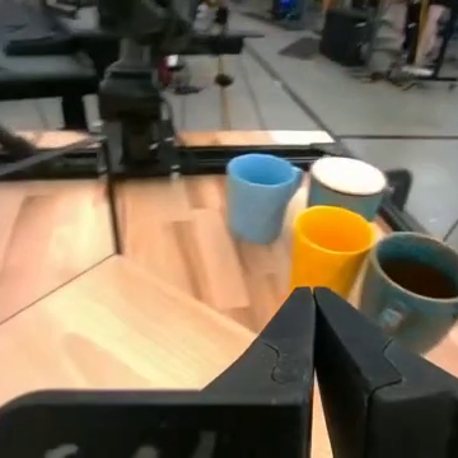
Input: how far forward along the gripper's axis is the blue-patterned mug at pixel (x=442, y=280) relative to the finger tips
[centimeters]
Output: About 28.2 centimeters along the axis.
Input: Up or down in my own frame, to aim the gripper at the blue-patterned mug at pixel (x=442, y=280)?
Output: Go down.
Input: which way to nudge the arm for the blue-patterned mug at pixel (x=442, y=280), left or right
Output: Hmm, right.
